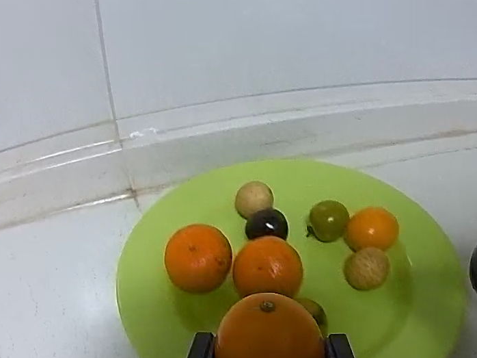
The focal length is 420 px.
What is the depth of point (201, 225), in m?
0.246
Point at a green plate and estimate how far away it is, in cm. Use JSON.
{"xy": [402, 328], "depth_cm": 22.8}
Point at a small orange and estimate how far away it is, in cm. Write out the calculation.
Position in the image: (197, 254)
Edge pixels: (164, 258), (232, 258)
Apparent size = 232 - 164 = 68 px
Actual size ~ 3.9 cm
Distance = focal length * actual size / apparent size = 420 * 3.9 / 68 = 24.1 cm
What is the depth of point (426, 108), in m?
0.385
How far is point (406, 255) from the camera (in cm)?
27.0
